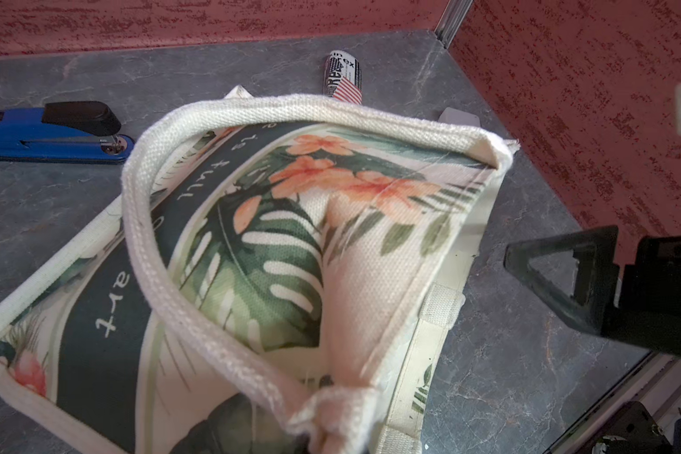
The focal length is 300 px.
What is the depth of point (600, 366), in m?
0.423
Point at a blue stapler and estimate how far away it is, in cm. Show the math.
Location: (64, 133)
Endpoints: (46, 104), (46, 161)
Apparent size = 161 − 104 = 57 px
True size ≈ 6.0 cm
Distance = focal length × true size ÷ apparent size = 300 × 6.0 ÷ 57 = 31.6 cm
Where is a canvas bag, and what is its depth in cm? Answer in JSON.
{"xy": [269, 186], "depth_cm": 13.5}
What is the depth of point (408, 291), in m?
0.091
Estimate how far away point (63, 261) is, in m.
0.159
